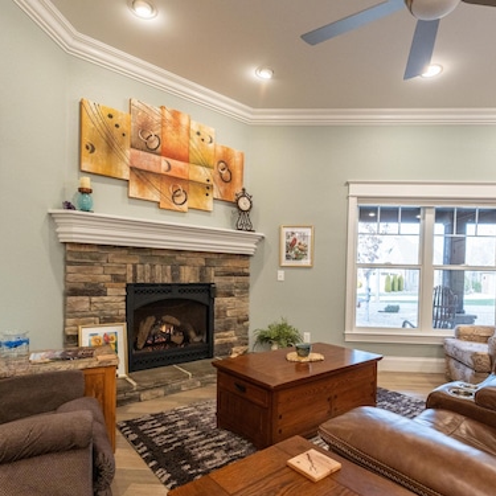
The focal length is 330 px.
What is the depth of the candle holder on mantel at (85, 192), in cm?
260.9
